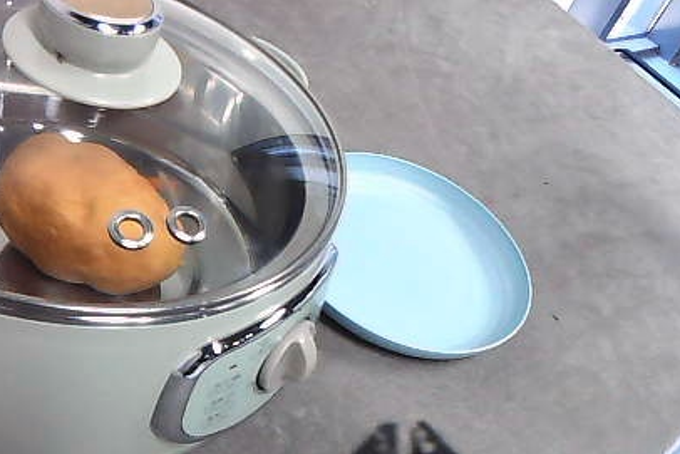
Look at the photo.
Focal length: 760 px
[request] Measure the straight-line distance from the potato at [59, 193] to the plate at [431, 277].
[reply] 28.2 centimeters
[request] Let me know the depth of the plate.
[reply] 56.7 centimeters
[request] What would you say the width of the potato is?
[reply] 9.0 centimeters
